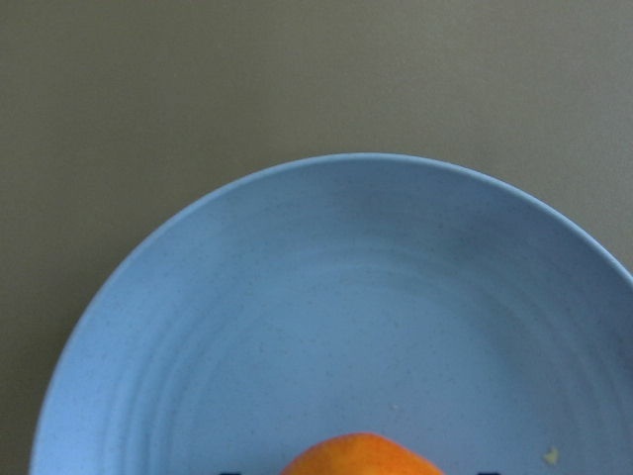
distance from camera to the spot at pixel (83,357) - 16.2 cm
estimated depth of the spot at pixel (439,431) - 17.4 cm
farther from lens, the spot at pixel (223,57) or the spot at pixel (113,319) - The spot at pixel (223,57)
measured distance the spot at pixel (167,396) to the spot at pixel (439,431) - 10.5 cm
the spot at pixel (223,57) to the spot at pixel (113,319) straight line - 12.5 cm
real distance the spot at pixel (83,357) to the spot at pixel (317,109) - 13.6 cm
depth of the spot at pixel (167,396) - 17.7 cm
